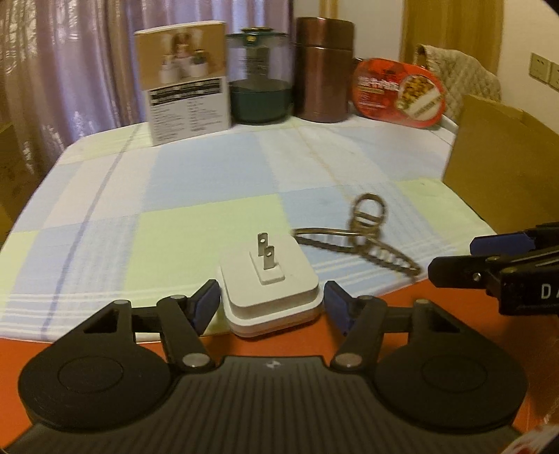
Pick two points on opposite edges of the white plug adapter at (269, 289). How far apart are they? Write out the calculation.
True size ~ 5.7 cm
Edges: (255, 241), (281, 328)
Size in the image = sqrt((281 - 255)**2 + (328 - 241)**2) = 91 px
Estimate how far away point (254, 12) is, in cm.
94.5
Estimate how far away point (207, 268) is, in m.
0.20
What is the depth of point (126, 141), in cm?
38.4
